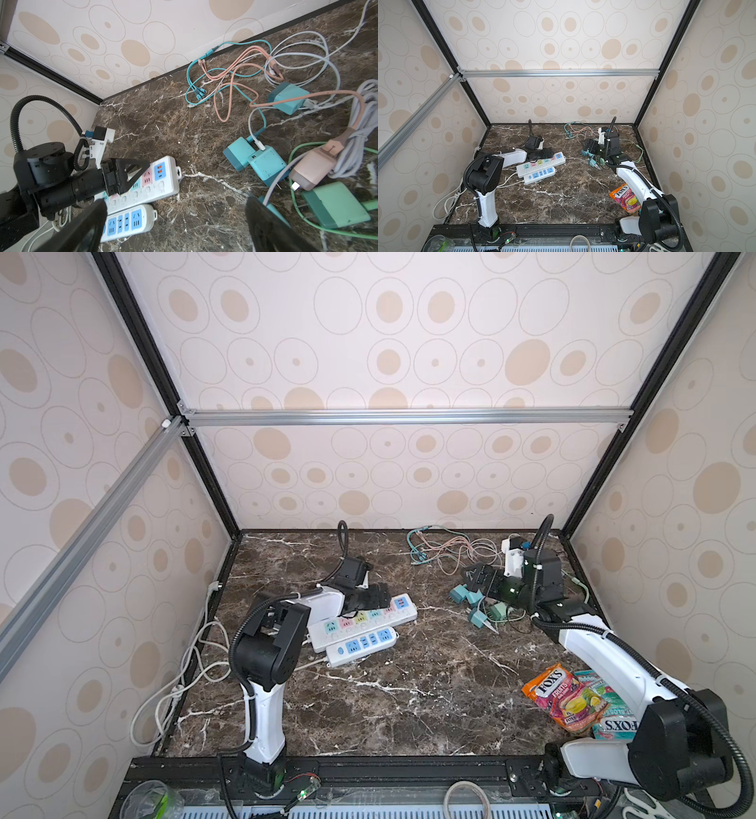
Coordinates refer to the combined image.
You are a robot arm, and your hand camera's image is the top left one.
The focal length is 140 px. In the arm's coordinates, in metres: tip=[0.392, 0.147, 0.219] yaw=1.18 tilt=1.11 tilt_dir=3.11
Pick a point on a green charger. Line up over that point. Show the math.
Green charger: pixel (335, 203)
Where the gripper would land: (243, 208)
Gap right in the picture ~ 0.112 m
Gap up in the picture ~ 0.004 m
Picture right, in the arm's axes = (cos(yaw), sin(yaw)) = (cos(1.18), sin(1.18)) = (0.381, 0.925)
Picture up, in the arm's axes = (-sin(yaw), cos(yaw)) = (-0.925, 0.381)
Move = gap right * picture right + gap up * picture up = 0.112 * (0.381, 0.925) + 0.004 * (-0.925, 0.381) = (0.039, 0.105) m
Goal = tip + move = (0.392, 0.147) + (0.039, 0.105) = (0.431, 0.252) m
Length of the move = sqrt(0.039**2 + 0.105**2) = 0.112 m
Lined up before moving (within 0.02 m)? 0.112 >= 0.02, so no
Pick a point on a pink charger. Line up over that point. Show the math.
Pink charger: pixel (315, 172)
Where the gripper would land: (243, 208)
Gap right in the picture ~ 0.103 m
Gap up in the picture ~ 0.035 m
Picture right, in the arm's axes = (cos(yaw), sin(yaw)) = (cos(1.18), sin(1.18)) = (0.381, 0.925)
Picture up, in the arm's axes = (-sin(yaw), cos(yaw)) = (-0.925, 0.381)
Move = gap right * picture right + gap up * picture up = 0.103 * (0.381, 0.925) + 0.035 * (-0.925, 0.381) = (0.007, 0.109) m
Goal = tip + move = (0.392, 0.147) + (0.007, 0.109) = (0.399, 0.256) m
Length of the move = sqrt(0.007**2 + 0.109**2) = 0.109 m
Lined up before moving (within 0.02 m)? 0.109 >= 0.02, so no
